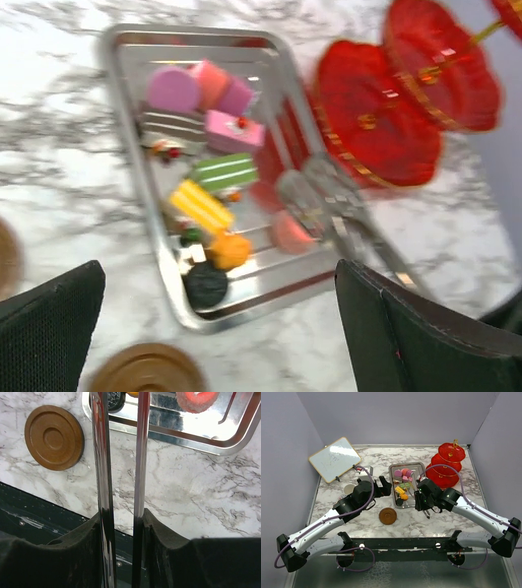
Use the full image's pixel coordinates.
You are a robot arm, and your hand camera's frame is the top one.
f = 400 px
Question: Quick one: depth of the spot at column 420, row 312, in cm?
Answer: 9.1

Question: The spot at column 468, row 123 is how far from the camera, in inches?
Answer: 18.5

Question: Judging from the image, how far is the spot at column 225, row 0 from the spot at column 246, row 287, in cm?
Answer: 38.7

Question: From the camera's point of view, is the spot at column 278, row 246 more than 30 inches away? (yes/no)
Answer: no

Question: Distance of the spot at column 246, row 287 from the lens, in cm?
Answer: 41.5

